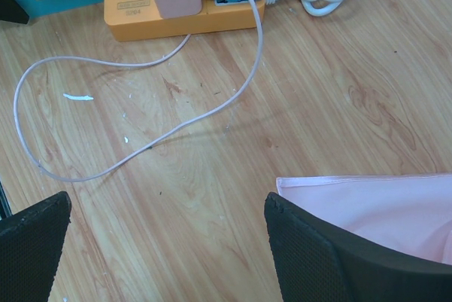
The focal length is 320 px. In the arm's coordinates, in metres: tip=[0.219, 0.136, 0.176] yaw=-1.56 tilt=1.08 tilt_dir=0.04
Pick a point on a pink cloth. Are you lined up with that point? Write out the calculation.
Pink cloth: at (429, 215)
Where the gripper would land, going straight down: (183, 214)
Offset right in the image: about 0.218 m
Offset up in the image: about -0.003 m
Image right, in the arm's axes = (cos(yaw), sin(yaw)) = (cos(-1.56), sin(-1.56)) = (0.011, -1.000)
Image up, in the arm's axes = (-sin(yaw), cos(yaw)) = (1.000, 0.011)
Move = offset right * image right + offset up * image up = 0.218 * (0.011, -1.000) + (-0.003) * (1.000, 0.011) = (-0.001, -0.218) m
Goal = tip + move = (0.219, 0.136) + (-0.001, -0.218) = (0.218, -0.082) m
Length of the move = sqrt((-0.001)^2 + (-0.218)^2) = 0.218 m
Lined up (within 0.02 m)? 0.218 >= 0.02, so no
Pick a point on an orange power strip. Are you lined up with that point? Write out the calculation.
Orange power strip: at (134, 20)
Where the gripper would land, going straight down: (183, 214)
Offset right in the image: about -0.046 m
Offset up in the image: about 0.186 m
Image right, in the arm's axes = (cos(yaw), sin(yaw)) = (cos(-1.56), sin(-1.56)) = (0.011, -1.000)
Image up, in the arm's axes = (-sin(yaw), cos(yaw)) = (1.000, 0.011)
Move = offset right * image right + offset up * image up = -0.046 * (0.011, -1.000) + 0.186 * (1.000, 0.011) = (0.185, 0.048) m
Goal = tip + move = (0.219, 0.136) + (0.185, 0.048) = (0.404, 0.184) m
Length of the move = sqrt(0.185^2 + 0.048^2) = 0.191 m
Lined up (within 0.02 m)? 0.191 >= 0.02, so no
